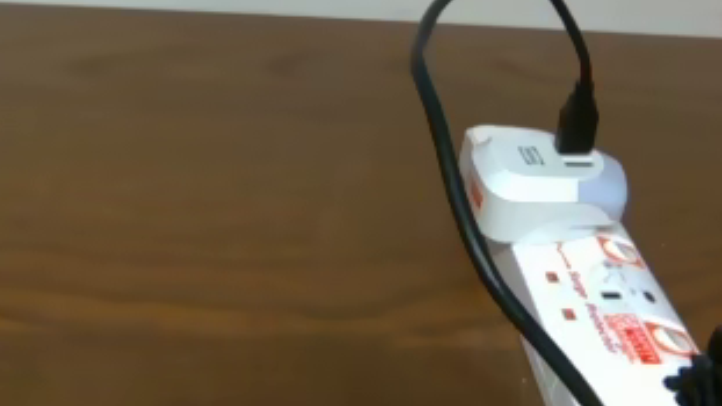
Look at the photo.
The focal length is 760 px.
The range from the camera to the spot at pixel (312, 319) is 33 cm.
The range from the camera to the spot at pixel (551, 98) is 52 cm.
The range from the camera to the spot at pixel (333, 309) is 34 cm.
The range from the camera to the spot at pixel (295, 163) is 43 cm.
